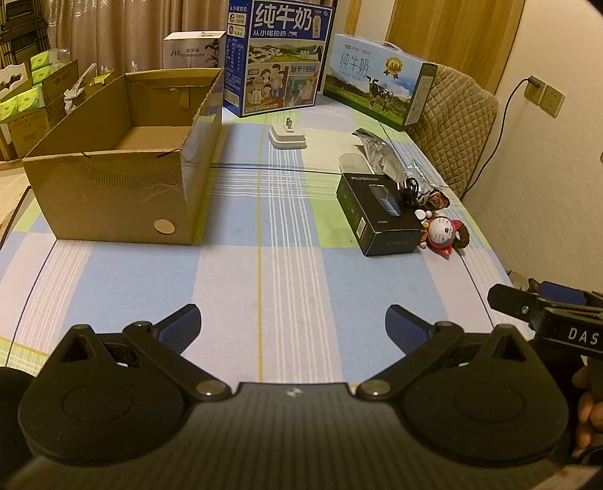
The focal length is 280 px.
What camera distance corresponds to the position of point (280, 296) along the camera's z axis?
0.29m

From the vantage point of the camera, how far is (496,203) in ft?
2.78

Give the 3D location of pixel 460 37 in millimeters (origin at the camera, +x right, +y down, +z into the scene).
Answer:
(553, -669, 628)

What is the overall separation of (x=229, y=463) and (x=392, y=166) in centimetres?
46.1

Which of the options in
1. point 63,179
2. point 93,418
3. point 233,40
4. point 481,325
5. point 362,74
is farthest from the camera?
point 362,74

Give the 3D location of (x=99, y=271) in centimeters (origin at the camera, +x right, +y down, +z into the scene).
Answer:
(-22.8, 3.9, 27.1)

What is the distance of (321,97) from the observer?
0.75 metres

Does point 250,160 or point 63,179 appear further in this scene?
point 250,160

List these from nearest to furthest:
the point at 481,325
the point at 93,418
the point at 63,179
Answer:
the point at 93,418 → the point at 63,179 → the point at 481,325

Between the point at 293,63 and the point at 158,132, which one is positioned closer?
the point at 158,132

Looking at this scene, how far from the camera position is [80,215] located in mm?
264

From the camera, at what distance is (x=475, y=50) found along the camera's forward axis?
65.5 centimetres

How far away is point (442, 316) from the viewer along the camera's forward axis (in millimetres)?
297

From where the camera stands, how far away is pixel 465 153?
892 millimetres

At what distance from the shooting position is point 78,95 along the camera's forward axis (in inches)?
32.61

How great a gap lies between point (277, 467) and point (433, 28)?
101.7cm

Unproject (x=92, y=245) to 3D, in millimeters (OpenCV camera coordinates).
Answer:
(-257, 9, 293)

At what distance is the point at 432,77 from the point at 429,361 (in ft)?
2.58

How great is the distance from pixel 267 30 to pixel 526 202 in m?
0.93

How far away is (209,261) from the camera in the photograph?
31.1cm

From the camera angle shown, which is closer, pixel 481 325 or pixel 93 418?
pixel 93 418

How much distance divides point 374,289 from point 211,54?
569mm

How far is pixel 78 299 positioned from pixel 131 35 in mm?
1692
